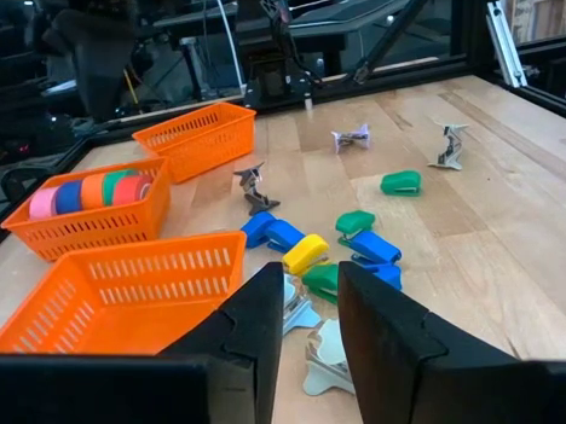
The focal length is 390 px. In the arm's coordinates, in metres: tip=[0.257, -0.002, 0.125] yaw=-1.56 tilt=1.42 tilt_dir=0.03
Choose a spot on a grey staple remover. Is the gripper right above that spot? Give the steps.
Grey staple remover: pixel (323, 358)
Spot straight below the gripper: below the picture
Gap right in the picture ≈ 0.000 m
Gap up in the picture ≈ 0.059 m
Picture right, in the arm's axes = (cos(yaw), sin(yaw)) = (cos(-1.56), sin(-1.56)) = (0.011, -1.000)
Picture up, in the arm's axes = (-sin(yaw), cos(yaw)) = (1.000, 0.011)
Move = gap right · picture right + gap up · picture up = 0.000 · (0.011, -1.000) + 0.059 · (1.000, 0.011) = (0.059, 0.001) m
Goal = tip + move = (0.257, -0.002) + (0.059, 0.001) = (0.316, -0.001) m
Distance to move = √(0.059² + 0.001²) = 0.059 m
Lined up (within 0.02 m)? 0.059 ≥ 0.02, so no
